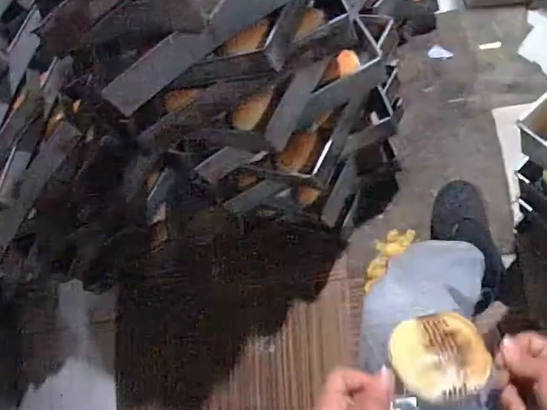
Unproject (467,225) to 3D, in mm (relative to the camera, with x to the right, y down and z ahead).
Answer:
(420, 42, 967)

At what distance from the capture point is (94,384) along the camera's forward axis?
1.358 metres

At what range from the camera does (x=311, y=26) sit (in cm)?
76.3

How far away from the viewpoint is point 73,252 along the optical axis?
146.0cm

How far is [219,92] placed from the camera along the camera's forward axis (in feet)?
2.689

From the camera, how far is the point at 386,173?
1111 mm

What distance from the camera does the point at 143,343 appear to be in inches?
51.18

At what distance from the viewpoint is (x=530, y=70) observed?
1054mm

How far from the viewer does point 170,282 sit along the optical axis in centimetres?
129.9

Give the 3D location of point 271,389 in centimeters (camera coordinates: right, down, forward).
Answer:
(-2.2, 42.8, 107.0)

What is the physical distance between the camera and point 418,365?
0.400 metres
